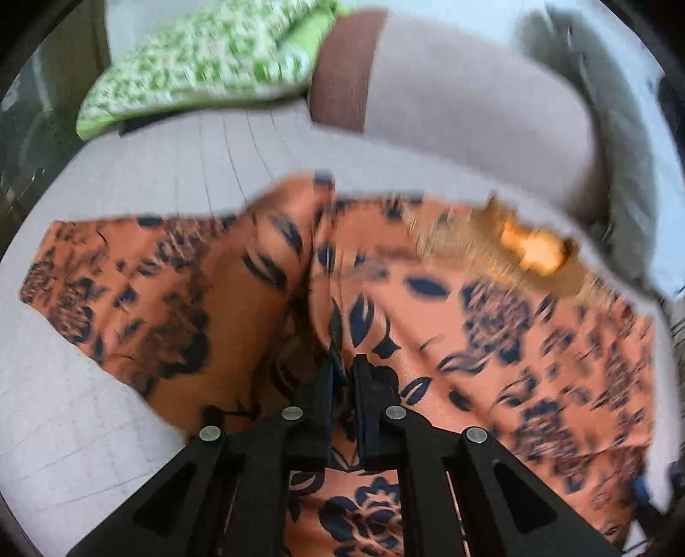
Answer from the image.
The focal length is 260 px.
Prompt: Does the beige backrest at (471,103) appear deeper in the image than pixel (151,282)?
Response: yes

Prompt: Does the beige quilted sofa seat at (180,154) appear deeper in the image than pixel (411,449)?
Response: yes

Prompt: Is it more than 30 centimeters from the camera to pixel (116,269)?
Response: no

